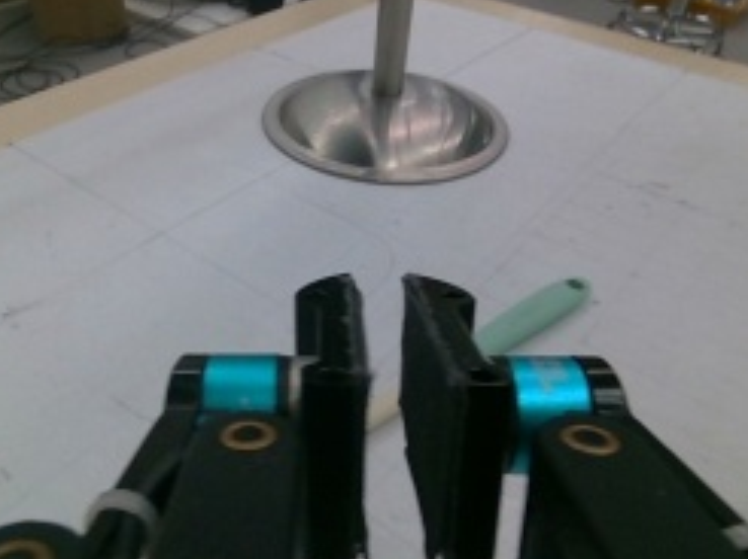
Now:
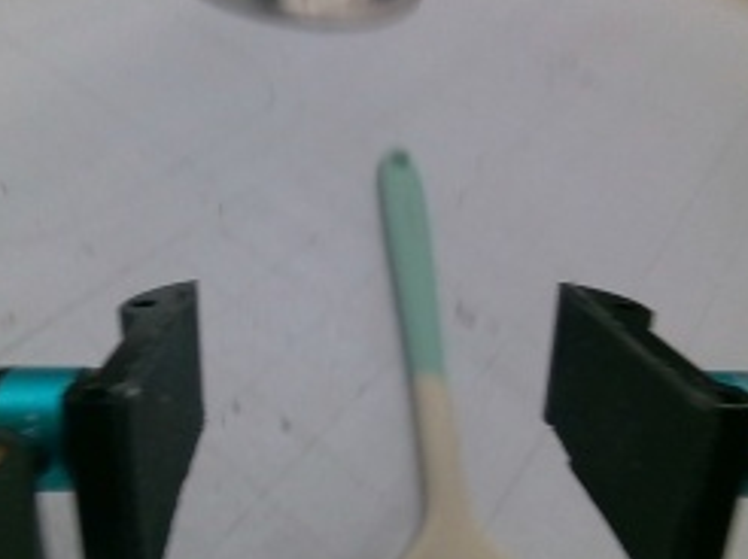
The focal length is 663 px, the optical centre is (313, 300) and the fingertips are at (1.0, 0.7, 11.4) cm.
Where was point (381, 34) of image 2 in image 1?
[475, 180]
